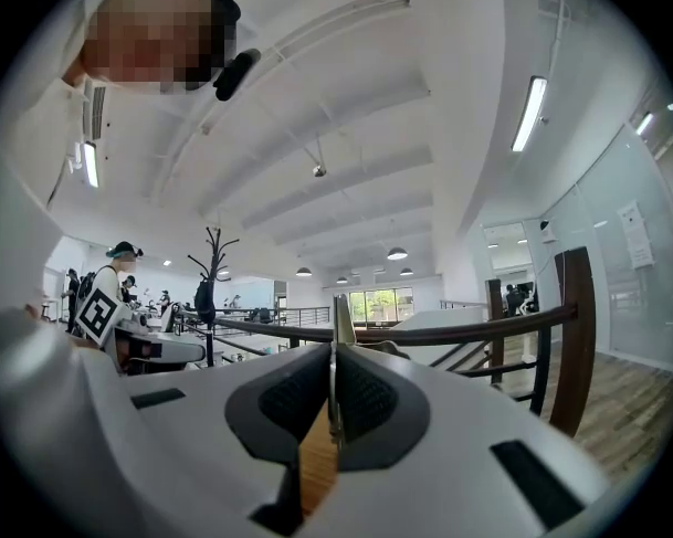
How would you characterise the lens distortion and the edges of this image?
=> The image has strong wide-angle, fisheye-like distortion, with dark vignetting at the corners.
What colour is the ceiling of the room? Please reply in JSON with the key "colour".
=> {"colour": "white"}
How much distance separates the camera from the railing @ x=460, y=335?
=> Roughly 0.64 metres from the viewpoint.
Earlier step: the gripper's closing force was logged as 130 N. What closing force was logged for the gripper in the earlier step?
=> 130 N.
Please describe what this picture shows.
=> The picture shows a wide-angle view from a gripper with dark jaw pads inside a large, bright room with railings, a coat stand, hanging lamps and several people.
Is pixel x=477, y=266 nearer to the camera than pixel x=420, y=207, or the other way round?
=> Pixel x=477, y=266 is nearer the lens.
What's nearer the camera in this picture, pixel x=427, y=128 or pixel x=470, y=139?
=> That's pixel x=470, y=139.
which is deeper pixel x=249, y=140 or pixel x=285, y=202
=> Pixel x=285, y=202 sits farther back.
